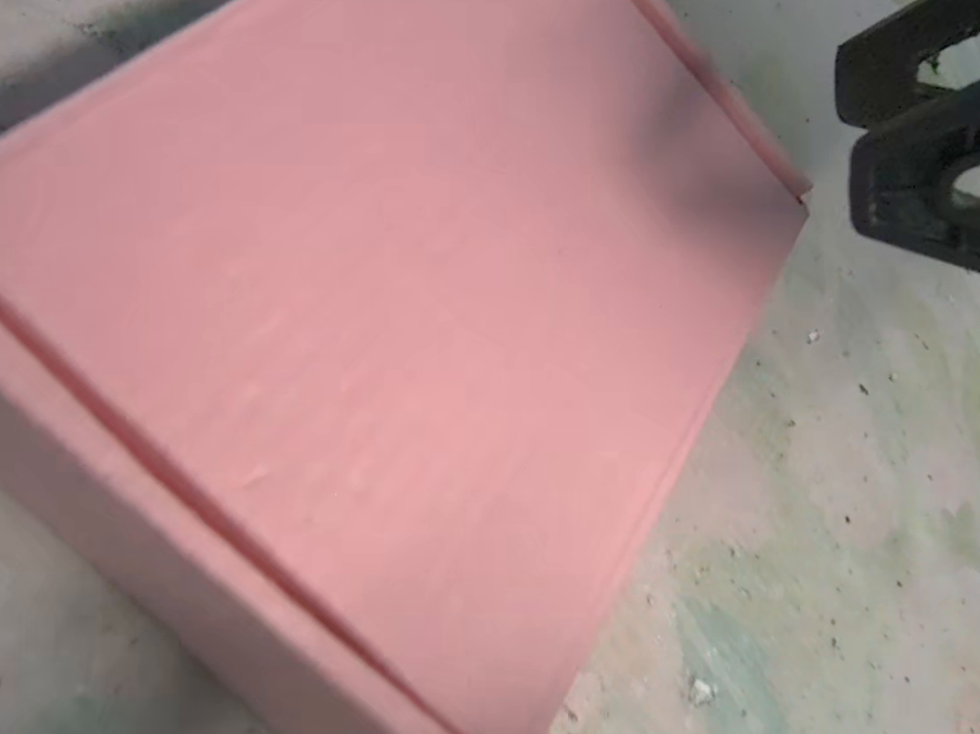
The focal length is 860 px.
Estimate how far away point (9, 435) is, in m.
0.111
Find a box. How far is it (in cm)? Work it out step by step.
Location: (358, 347)
Endpoints: (156, 44), (613, 603)
Size in pixels = √((613 - 156)² + (603 - 44)²) = 722 px
Physical size ≈ 10.3 cm
Depth = focal length · physical size / size in pixels = 860 · 10.3 / 722 = 12.3 cm
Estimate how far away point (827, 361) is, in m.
0.259
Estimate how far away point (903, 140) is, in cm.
13.3
